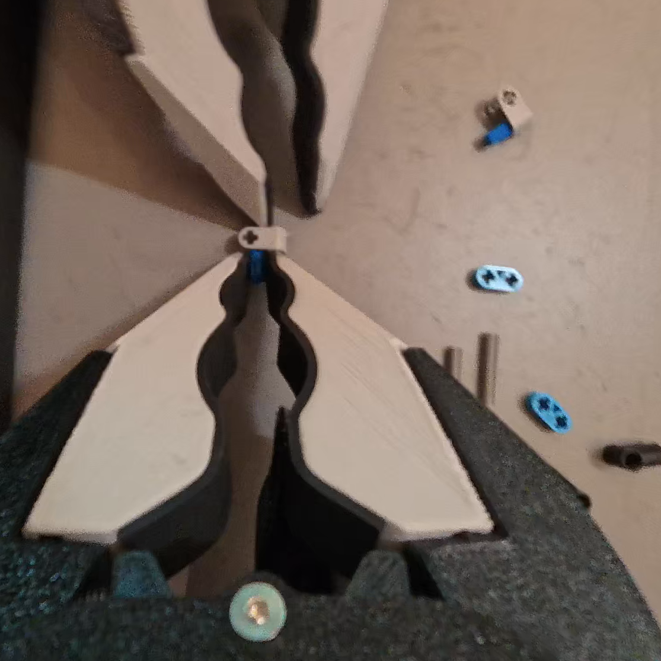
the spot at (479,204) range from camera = 17.1 centimeters.
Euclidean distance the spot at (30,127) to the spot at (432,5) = 14.4 centimeters.
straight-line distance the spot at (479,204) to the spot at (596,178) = 4.3 centimeters.
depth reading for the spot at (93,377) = 8.3 centimeters.
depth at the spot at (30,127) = 14.3 centimeters.
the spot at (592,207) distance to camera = 17.9 centimeters.
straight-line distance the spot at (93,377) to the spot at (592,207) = 17.1 centimeters.
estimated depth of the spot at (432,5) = 16.8 centimeters.
